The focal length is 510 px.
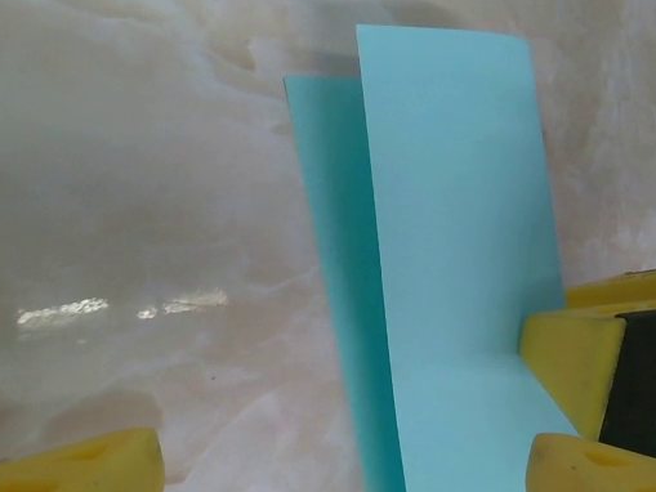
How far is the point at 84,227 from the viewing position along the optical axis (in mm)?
115

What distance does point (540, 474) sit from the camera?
0.087 metres

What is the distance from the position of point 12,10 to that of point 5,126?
0.97 inches

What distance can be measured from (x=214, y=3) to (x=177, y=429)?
0.364 feet

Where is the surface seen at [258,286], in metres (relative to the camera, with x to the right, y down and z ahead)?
(-0.019, 0.011, 0.140)

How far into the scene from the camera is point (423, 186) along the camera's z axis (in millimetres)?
137

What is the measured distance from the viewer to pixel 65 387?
4.32 inches

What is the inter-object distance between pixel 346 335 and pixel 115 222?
0.246ft

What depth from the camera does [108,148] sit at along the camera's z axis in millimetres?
119

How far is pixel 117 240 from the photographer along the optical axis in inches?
4.67

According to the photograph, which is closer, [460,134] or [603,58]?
[460,134]

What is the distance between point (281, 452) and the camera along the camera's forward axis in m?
0.141

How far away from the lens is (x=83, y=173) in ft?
0.378

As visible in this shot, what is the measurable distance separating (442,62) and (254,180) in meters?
0.063

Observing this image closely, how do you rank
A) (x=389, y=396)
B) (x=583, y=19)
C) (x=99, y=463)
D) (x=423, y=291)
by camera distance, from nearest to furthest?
(x=99, y=463)
(x=423, y=291)
(x=389, y=396)
(x=583, y=19)

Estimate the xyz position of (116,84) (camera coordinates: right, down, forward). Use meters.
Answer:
(-0.049, -0.038, 0.121)

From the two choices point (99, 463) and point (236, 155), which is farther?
point (236, 155)

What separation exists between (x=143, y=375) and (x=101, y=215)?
0.038 metres

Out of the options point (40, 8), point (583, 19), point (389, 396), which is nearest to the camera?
point (40, 8)

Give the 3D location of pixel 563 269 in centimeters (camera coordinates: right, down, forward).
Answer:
(11.3, 1.2, 24.0)

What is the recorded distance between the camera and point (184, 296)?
0.127 m

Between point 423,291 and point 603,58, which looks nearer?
point 423,291
